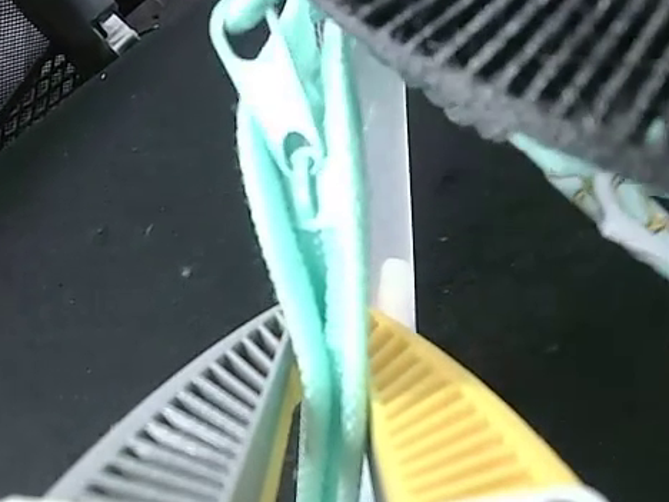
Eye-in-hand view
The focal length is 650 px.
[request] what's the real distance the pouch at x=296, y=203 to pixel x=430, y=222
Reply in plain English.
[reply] Roughly 0.193 m.
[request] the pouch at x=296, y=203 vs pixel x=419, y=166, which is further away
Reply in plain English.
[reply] The farther one is pixel x=419, y=166.
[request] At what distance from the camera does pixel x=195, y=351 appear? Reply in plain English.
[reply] 0.305 m from the camera.
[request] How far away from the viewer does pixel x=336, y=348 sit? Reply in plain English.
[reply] 0.106 m or so.
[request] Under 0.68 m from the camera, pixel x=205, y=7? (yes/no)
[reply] yes
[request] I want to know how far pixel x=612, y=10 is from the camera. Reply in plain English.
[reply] Looks like 0.053 m.
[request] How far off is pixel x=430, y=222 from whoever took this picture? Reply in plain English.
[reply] Close to 0.291 m.
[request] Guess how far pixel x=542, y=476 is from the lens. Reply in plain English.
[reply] The depth is 0.081 m.
